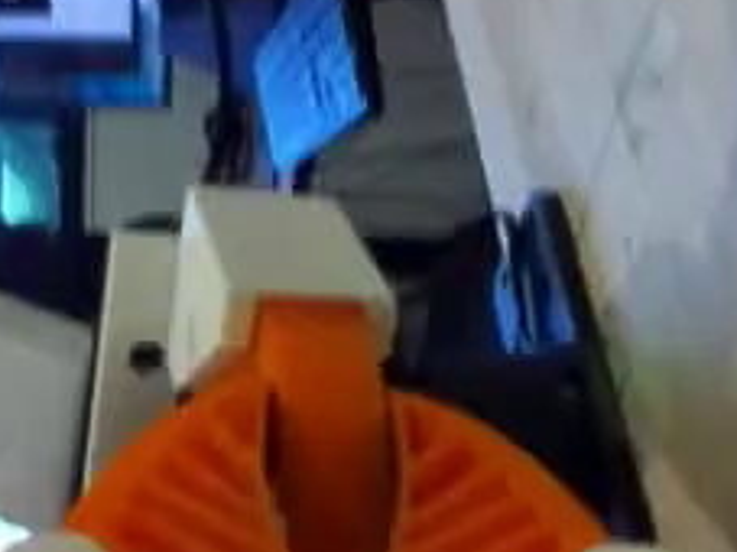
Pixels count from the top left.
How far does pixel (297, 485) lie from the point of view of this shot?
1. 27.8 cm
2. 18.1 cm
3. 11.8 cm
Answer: 2.
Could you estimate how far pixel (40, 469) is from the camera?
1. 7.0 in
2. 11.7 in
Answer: 2.
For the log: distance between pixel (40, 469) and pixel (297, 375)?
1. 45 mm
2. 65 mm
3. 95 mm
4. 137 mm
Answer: 4.
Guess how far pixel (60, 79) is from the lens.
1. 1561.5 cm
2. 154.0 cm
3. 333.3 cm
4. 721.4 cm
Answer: 2.
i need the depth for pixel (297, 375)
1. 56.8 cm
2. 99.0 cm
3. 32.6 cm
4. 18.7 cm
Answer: 4.
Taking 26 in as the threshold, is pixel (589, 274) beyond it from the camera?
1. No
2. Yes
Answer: 1.
